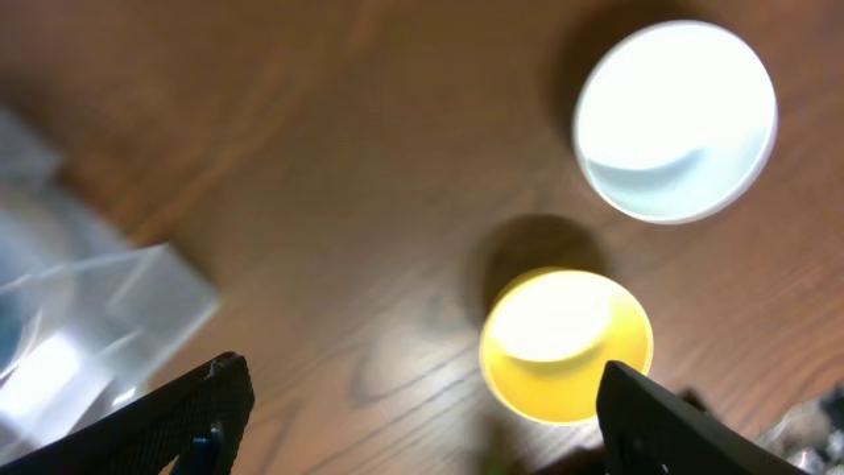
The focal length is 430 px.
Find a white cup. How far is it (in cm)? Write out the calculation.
Position in the image: (675, 131)
Opposite edges: (607, 54), (743, 190)
Span in pixels = √((743 - 607)² + (190 - 54)²) = 192 px
Actual span ≈ 12.7 cm
Distance = focal length × actual span / span in pixels = 430 × 12.7 / 192 = 28.4 cm
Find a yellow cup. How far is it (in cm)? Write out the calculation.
Position in the image: (567, 323)
Opposite edges: (496, 395), (625, 289)
Span in pixels = √((625 - 496)² + (395 - 289)²) = 167 px
Actual span ≈ 12.0 cm
Distance = focal length × actual span / span in pixels = 430 × 12.0 / 167 = 30.9 cm
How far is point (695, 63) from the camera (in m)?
0.290
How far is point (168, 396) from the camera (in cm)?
7.0
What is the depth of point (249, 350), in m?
0.367
